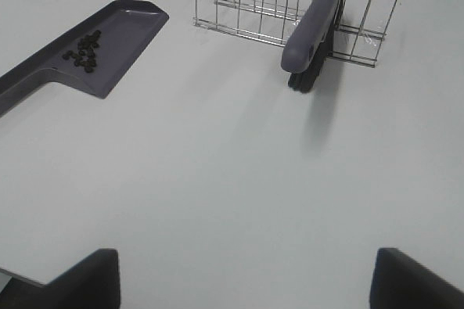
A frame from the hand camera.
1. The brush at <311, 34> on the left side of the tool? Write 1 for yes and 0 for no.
0
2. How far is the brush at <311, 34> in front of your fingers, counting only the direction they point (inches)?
13.4 inches.
